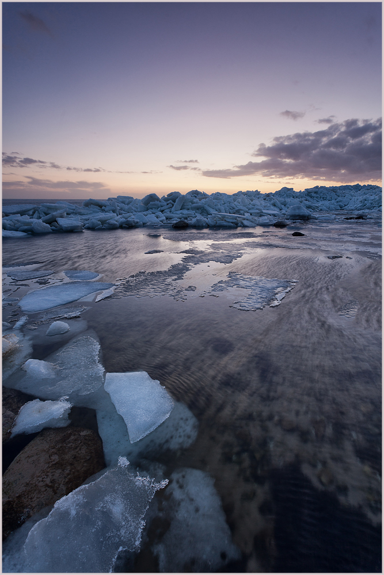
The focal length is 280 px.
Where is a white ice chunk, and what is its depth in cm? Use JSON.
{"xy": [152, 441], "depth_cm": 132.2}
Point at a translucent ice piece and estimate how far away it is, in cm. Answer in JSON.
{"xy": [59, 295], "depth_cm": 296.5}
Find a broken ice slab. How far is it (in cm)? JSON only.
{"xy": [65, 374], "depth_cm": 171.6}
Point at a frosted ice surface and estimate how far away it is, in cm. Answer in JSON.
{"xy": [91, 525], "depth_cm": 103.5}
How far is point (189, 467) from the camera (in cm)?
121.3
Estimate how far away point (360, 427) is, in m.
1.349
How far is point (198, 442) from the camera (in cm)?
130.7
